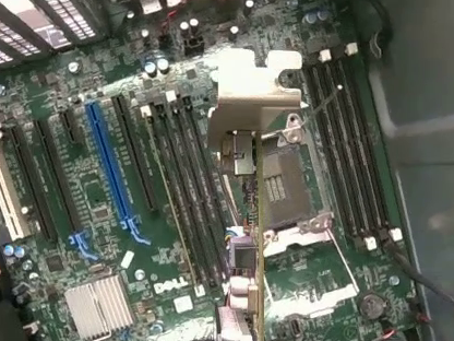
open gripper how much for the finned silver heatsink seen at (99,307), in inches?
1.7 inches

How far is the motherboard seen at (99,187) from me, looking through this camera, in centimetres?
33.1 centimetres

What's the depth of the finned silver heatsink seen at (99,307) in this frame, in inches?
13.1 inches

